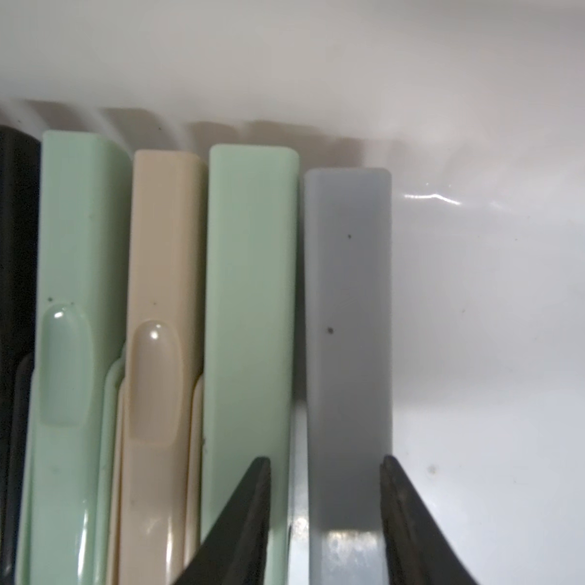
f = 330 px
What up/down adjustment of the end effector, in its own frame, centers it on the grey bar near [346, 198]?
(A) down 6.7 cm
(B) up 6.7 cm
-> B
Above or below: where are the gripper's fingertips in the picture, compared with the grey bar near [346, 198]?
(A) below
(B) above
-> A
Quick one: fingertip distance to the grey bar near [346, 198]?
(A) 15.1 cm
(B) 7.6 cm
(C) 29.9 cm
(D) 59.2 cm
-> B
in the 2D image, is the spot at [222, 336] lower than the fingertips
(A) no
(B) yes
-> A
